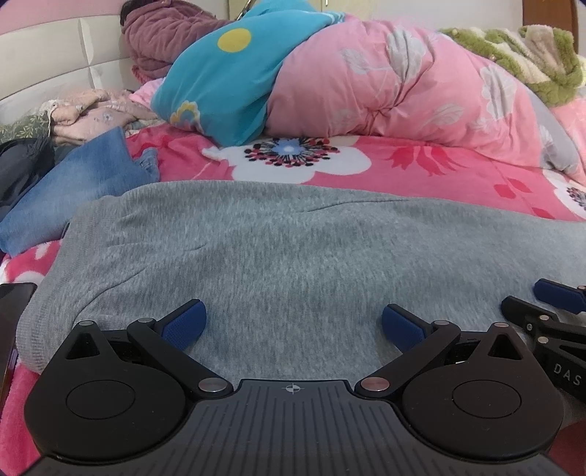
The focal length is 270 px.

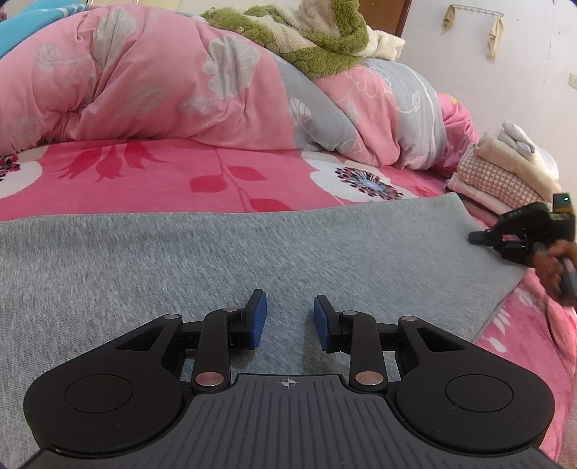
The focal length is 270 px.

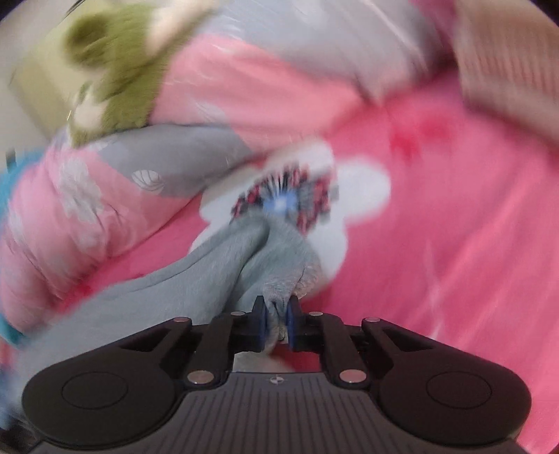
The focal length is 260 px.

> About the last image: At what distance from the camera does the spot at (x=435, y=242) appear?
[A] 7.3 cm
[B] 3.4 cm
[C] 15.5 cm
C
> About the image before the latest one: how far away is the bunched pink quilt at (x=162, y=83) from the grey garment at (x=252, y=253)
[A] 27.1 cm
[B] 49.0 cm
A
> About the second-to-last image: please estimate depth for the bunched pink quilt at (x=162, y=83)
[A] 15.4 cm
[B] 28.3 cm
B
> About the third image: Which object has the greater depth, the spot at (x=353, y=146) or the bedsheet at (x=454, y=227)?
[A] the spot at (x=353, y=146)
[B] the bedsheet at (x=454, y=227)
A
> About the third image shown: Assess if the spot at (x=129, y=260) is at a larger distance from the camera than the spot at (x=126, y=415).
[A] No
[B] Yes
B
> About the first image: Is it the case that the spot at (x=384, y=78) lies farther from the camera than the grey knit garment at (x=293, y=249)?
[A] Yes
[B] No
A
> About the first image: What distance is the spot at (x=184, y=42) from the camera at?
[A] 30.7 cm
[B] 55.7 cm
B
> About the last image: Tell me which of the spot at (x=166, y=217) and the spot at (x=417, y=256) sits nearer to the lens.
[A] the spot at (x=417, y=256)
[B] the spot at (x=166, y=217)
A
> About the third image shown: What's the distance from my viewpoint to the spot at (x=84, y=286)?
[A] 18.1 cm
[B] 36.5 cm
B
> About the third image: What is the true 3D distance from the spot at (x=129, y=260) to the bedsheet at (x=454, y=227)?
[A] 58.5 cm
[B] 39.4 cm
B
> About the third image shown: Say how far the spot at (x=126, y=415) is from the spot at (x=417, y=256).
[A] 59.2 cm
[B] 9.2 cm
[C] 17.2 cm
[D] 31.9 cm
C
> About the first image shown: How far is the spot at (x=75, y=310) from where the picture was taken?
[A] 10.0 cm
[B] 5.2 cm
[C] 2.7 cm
A
